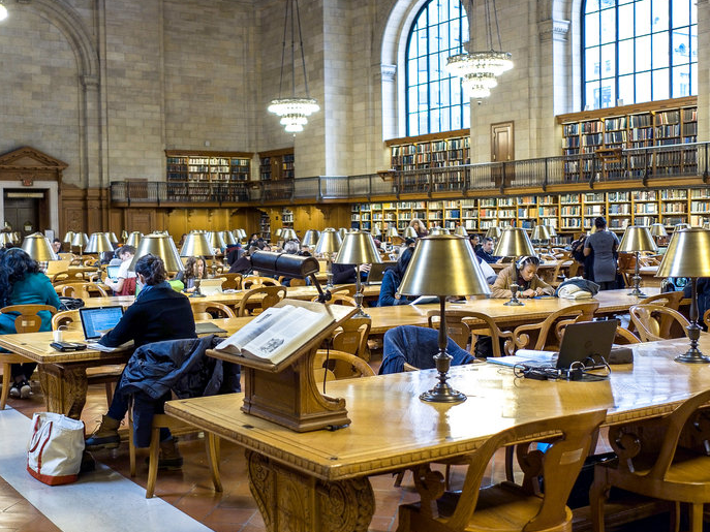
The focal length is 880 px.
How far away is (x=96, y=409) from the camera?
5.80m

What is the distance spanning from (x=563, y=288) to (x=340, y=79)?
17.6 m

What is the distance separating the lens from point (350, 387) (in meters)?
3.26

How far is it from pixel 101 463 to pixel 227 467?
673 millimetres

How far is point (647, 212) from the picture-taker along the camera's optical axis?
16445mm

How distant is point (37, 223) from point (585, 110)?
1488 cm

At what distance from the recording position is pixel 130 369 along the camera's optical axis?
160 inches

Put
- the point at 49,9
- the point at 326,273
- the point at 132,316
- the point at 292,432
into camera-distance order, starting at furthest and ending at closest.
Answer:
the point at 49,9
the point at 326,273
the point at 132,316
the point at 292,432

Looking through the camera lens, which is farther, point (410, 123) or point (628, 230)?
point (410, 123)

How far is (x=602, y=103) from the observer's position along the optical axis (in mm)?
18924

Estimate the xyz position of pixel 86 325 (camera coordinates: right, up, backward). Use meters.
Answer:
(-1.50, -0.34, -4.85)

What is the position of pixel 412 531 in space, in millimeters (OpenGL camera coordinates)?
(179, -825, -2739)

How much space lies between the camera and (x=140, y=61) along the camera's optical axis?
2407 cm

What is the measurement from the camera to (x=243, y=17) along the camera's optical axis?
1022 inches

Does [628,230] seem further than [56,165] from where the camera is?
No

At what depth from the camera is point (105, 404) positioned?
5.99 metres

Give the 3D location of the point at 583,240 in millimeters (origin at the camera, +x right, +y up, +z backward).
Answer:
(3228, 367, -12555)

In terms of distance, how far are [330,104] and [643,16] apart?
27.9 ft

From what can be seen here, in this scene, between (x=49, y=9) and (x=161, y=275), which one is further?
(x=49, y=9)

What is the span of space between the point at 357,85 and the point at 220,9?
5.11 m

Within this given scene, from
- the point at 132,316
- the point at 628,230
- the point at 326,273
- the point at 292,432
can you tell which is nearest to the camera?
the point at 292,432

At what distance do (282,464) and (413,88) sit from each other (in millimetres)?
21481

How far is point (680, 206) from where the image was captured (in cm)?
1594
